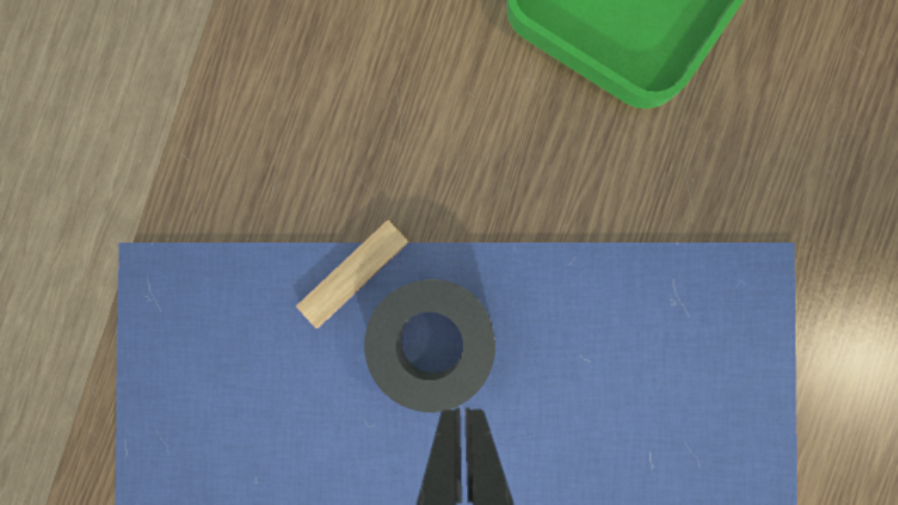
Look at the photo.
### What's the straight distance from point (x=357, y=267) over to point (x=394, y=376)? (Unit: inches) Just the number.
2.2

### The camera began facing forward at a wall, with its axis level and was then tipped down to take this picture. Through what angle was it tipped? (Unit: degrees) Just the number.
86

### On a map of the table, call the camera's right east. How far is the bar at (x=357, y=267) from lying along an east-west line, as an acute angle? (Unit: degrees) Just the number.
43

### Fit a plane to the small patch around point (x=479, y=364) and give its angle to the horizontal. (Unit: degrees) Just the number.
0

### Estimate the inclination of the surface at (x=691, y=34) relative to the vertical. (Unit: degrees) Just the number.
90

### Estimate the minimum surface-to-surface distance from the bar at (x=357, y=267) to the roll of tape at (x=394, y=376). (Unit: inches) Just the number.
0.5

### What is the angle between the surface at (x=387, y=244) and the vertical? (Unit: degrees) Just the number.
90

